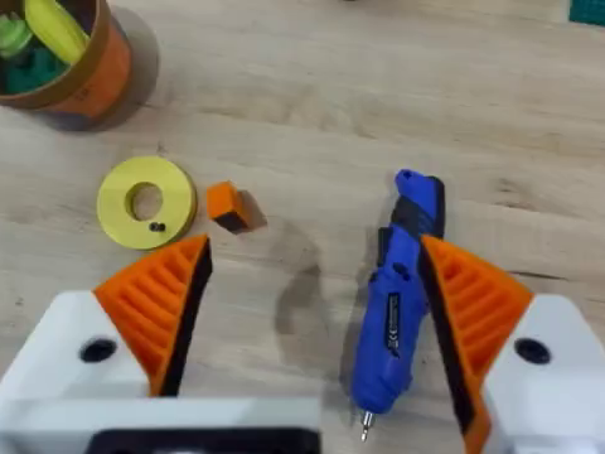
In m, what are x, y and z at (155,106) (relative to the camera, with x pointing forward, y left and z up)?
(0.456, 0.146, 0.120)

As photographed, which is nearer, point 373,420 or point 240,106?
point 373,420

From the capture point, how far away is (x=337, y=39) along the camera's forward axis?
0.457 meters

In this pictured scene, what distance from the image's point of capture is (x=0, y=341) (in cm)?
43.0

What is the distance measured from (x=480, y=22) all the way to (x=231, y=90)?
0.255 meters

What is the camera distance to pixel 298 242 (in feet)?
1.408

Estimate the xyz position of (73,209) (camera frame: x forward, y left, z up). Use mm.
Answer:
(444, 220, 16)

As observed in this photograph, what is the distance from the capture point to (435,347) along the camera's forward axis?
409 millimetres

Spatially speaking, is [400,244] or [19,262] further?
[19,262]

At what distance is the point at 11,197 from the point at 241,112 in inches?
9.38

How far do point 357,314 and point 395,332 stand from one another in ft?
0.174

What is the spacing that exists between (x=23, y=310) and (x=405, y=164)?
38.4 cm

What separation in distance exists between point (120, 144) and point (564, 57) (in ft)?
1.441

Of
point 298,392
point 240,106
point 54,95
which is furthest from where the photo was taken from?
point 240,106

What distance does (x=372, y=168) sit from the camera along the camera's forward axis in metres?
0.436

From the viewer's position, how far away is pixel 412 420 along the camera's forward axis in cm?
40.2

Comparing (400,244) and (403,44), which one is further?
(403,44)

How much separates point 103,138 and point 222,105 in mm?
121

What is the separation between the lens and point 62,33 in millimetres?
390

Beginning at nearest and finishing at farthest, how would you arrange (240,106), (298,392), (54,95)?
(54,95)
(298,392)
(240,106)

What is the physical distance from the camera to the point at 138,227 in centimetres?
42.3

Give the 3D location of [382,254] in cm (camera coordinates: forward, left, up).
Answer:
(39.5, -6.8, -2.3)

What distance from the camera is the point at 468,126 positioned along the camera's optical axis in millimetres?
437
